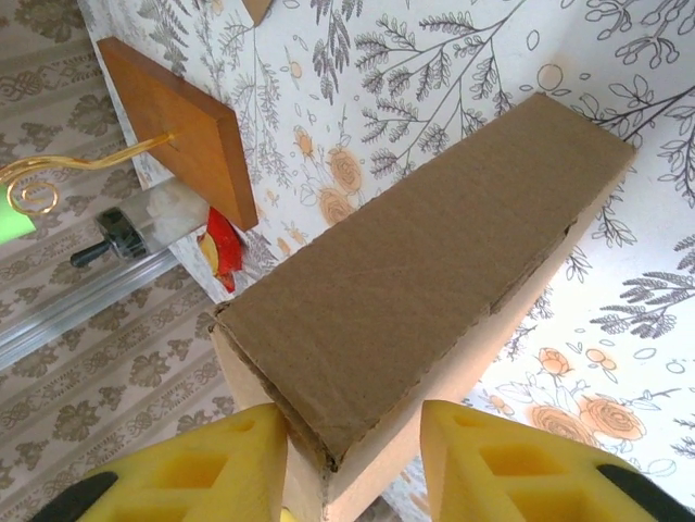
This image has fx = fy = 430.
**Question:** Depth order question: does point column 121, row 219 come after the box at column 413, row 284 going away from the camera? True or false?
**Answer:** True.

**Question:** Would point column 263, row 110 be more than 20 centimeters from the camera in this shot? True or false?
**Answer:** True.

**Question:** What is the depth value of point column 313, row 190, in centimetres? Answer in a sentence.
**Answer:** From the viewpoint of this photo, point column 313, row 190 is 30.7 centimeters away.

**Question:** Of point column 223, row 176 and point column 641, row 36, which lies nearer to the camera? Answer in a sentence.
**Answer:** Looking at point column 223, row 176 and point column 641, row 36, what sits nearer the lens is point column 641, row 36.

